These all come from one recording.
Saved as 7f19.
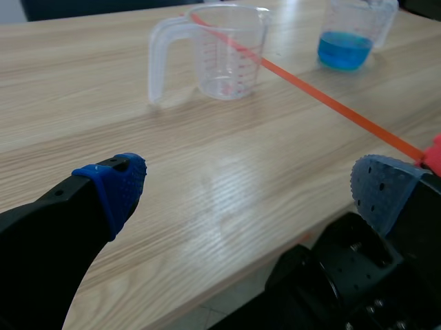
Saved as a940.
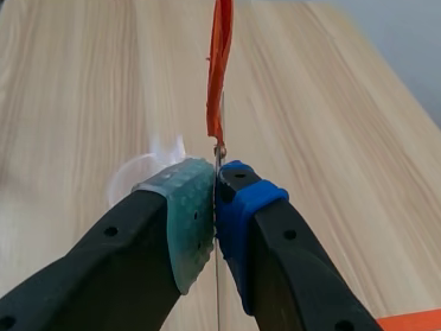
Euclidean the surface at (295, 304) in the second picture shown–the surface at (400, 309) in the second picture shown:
15.4 inches
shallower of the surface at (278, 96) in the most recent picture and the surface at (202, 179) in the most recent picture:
the surface at (202, 179) in the most recent picture
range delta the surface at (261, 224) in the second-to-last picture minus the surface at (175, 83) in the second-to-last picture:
-5.9 inches
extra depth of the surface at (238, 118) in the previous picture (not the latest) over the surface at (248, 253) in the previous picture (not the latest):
4.7 inches
